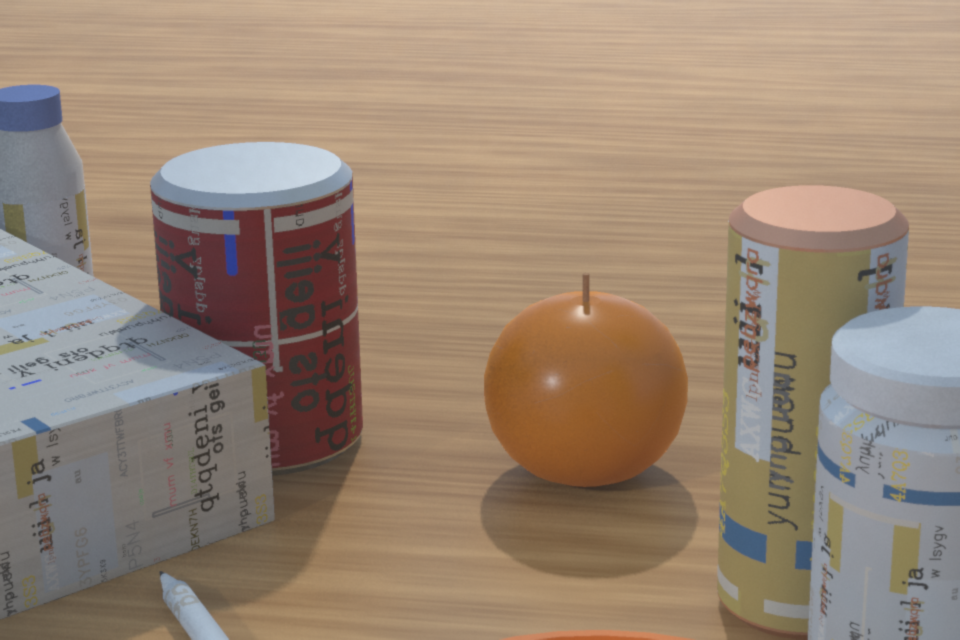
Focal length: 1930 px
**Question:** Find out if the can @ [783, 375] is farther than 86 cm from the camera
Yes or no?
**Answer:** No.

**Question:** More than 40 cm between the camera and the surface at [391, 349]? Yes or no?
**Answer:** Yes.

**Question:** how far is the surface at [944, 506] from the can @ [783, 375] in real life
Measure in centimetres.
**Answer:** 7.2 cm.

